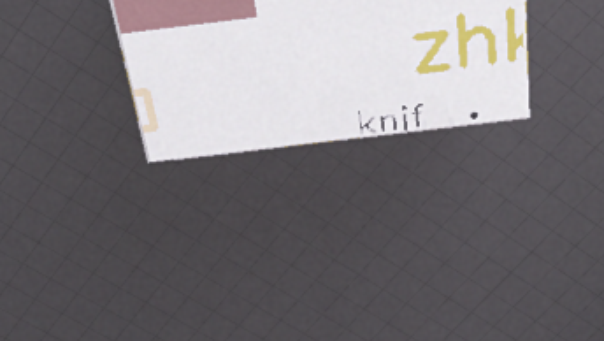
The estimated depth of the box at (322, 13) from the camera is 8.3 in.
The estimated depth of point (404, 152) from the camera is 11.0 in.
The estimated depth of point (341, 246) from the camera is 11.6 in.
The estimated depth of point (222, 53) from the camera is 8.5 in.
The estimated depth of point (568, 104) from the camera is 10.7 in.
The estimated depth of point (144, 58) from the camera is 8.5 in.
